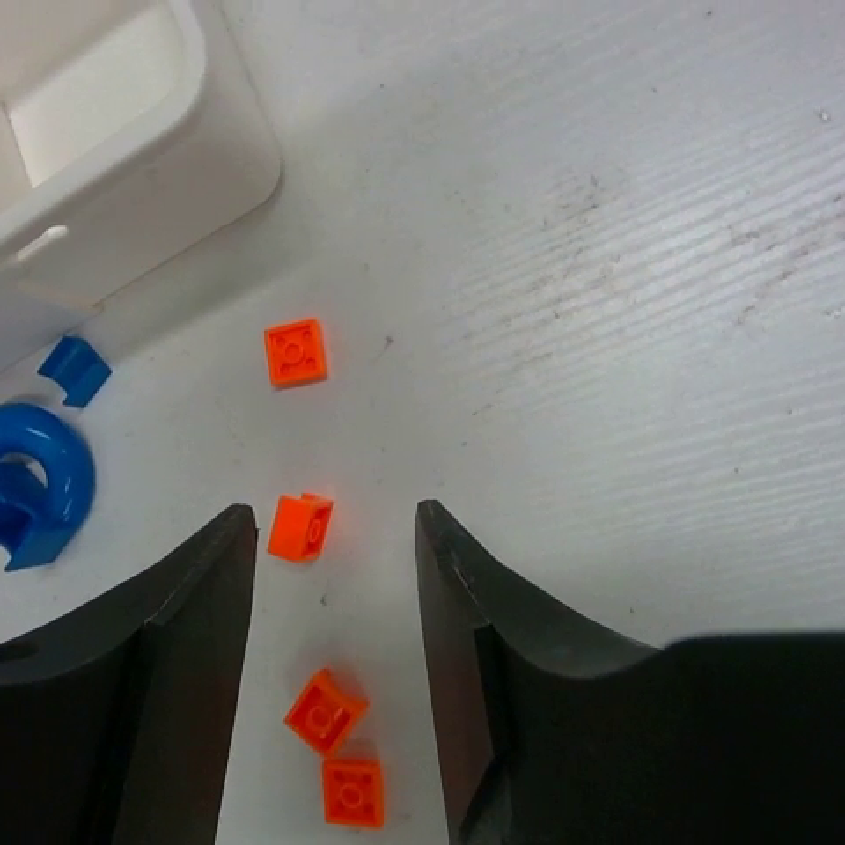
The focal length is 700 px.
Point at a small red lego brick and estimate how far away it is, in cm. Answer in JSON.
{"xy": [323, 717], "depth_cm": 18.4}
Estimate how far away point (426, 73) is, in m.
0.187
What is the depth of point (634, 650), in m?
0.071
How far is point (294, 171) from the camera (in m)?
0.199
